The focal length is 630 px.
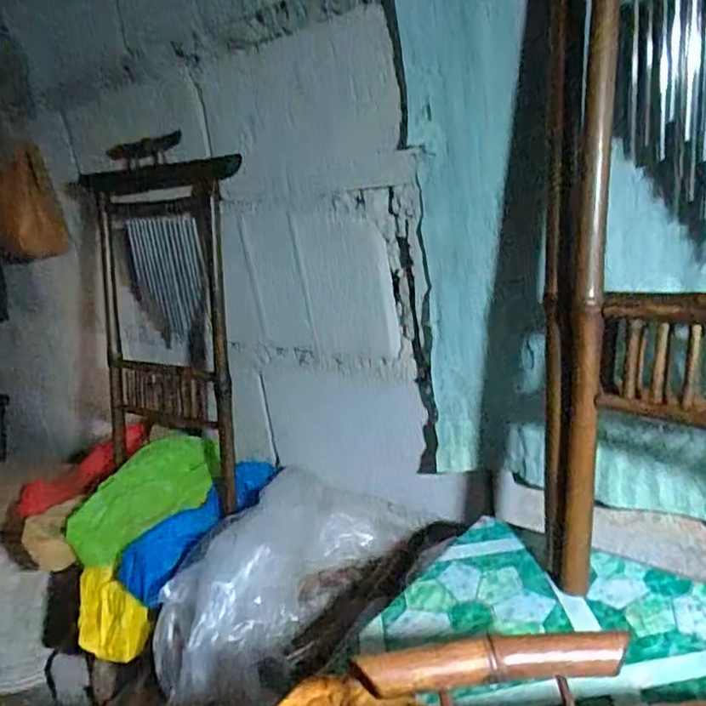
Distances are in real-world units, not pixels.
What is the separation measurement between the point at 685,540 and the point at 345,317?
48.1 cm

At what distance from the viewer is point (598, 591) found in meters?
0.55

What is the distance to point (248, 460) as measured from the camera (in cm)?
106.2

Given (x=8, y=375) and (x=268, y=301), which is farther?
(x=8, y=375)

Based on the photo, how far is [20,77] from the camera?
3.715ft

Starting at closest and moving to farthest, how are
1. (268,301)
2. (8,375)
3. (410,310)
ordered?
(410,310)
(268,301)
(8,375)

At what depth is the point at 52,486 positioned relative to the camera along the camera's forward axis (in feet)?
3.71

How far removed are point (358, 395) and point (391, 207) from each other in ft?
0.95

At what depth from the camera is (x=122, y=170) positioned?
102.3 centimetres

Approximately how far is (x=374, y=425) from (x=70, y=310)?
91.0cm

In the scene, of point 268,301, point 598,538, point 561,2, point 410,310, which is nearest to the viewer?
point 561,2

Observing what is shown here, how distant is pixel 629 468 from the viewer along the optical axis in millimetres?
630

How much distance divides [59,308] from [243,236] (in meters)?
0.74

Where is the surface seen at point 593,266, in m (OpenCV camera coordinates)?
(0.189, -0.068, 0.494)

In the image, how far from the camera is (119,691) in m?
1.04

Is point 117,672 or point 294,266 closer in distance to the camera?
point 294,266

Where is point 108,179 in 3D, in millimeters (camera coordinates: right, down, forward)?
(-418, -298, 1076)

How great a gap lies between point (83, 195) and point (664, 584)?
115.8 centimetres

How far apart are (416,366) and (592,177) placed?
359 millimetres

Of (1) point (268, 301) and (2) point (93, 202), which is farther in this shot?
(2) point (93, 202)

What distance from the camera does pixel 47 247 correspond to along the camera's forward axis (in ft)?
4.52

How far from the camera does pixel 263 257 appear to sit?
938mm

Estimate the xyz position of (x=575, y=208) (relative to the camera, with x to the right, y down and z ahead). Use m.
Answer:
(0.181, -0.118, 0.513)
